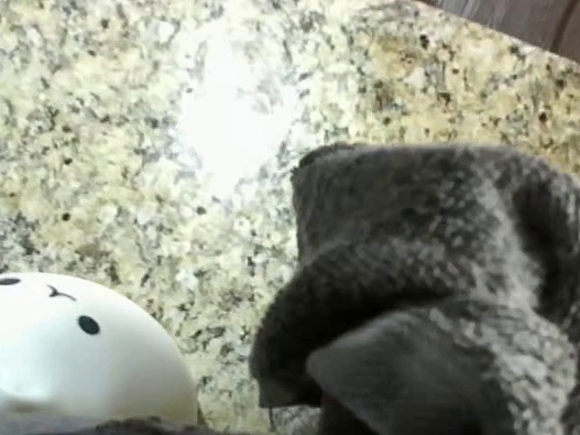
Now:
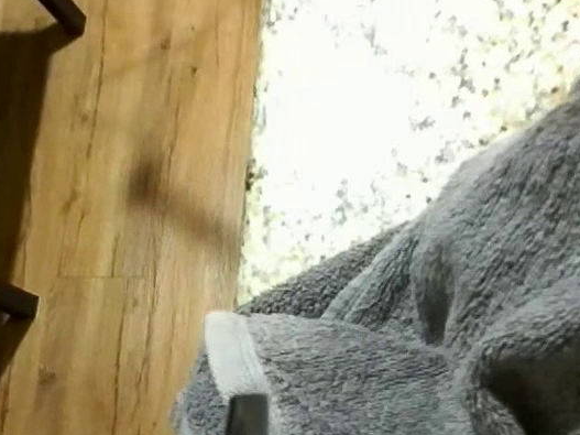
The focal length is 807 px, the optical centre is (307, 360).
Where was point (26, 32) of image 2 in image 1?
out of view
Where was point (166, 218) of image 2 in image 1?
out of view
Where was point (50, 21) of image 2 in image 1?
out of view
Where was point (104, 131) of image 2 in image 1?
out of view
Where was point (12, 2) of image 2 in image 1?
out of view
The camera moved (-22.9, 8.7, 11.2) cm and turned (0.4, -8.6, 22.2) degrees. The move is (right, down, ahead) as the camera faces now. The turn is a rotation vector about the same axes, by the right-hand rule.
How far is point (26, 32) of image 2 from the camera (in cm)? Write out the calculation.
Same point in image 1: out of view, so can't triangulate
Depth by eye: about 149.8 cm
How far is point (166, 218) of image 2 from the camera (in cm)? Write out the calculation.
Same point in image 1: out of view, so can't triangulate
Depth by eye: about 135.2 cm
